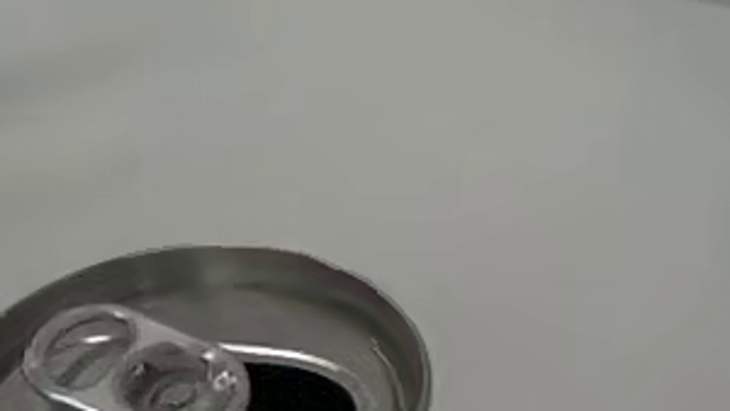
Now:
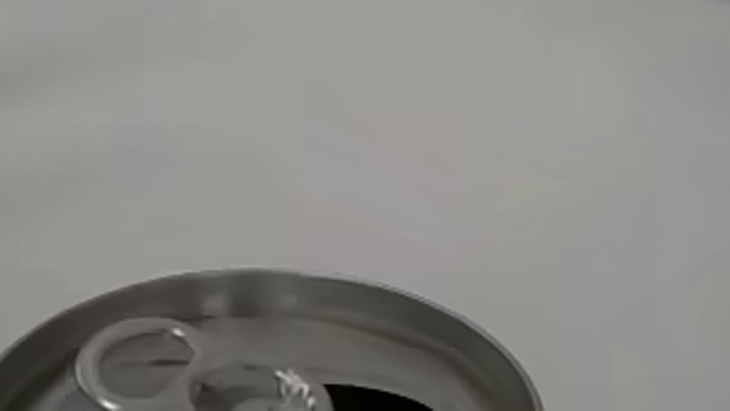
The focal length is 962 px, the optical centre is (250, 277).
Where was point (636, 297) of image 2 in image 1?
[631, 285]
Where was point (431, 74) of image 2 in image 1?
[439, 81]
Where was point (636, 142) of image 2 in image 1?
[635, 142]
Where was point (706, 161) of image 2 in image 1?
[703, 159]
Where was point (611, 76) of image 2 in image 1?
[614, 81]
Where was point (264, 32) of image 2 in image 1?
[278, 44]
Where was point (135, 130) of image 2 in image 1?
[153, 136]
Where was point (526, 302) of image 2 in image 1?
[526, 291]
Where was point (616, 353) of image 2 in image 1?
[611, 336]
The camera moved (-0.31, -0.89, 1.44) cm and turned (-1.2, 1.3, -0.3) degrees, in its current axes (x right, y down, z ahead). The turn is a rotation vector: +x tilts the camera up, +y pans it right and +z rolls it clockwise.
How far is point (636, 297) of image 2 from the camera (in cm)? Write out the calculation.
In image 1: (631, 285)
Lens distortion: small
Corrected for the turn = (631, 285) rotated by (1.2, -1.3, 0.3) degrees = (606, 267)
Parallax in x = 606 − 636 = -30 px
Pixels from centre = 606 − 250 = 356 px
Depth = (focal length × move right − pixels from centre × move ahead) / parallax = (962 × (-0.31) − 356 × 1.44) / (-30) = (-298.22 − 512.64) / (-30) = -810.86 / (-30) = 27.0 cm
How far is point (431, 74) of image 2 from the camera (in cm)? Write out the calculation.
In image 1: (439, 81)
Lens distortion: small
Corrected for the turn = (439, 81) rotated by (1.2, -1.3, 0.3) degrees = (418, 62)
Parallax in x = 418 − 431 = -13 px
Pixels from centre = 418 − 250 = 168 px
Depth = (focal length × move right − pixels from centre × move ahead) / parallax = (962 × (-0.31) − 168 × 1.44) / (-13) = (-298.22 − 241.92) / (-13) = -540.14 / (-13) = 41.5 cm
